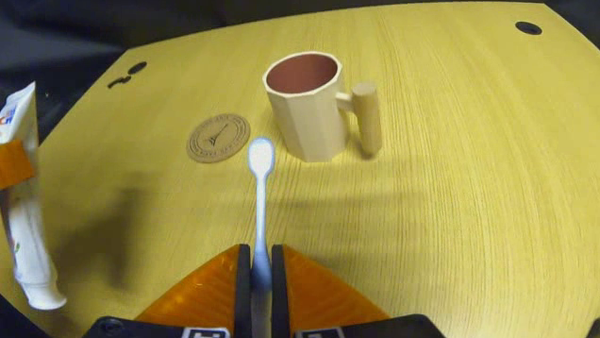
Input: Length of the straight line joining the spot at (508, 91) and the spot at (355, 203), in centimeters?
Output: 25.8 cm.
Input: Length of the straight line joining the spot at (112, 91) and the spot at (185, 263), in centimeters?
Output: 50.8 cm.
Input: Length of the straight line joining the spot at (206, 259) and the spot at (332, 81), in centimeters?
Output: 21.9 cm.
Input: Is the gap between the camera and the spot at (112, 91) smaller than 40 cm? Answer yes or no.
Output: No.
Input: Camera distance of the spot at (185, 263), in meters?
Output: 0.269 m.
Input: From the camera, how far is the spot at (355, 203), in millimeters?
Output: 278 mm.
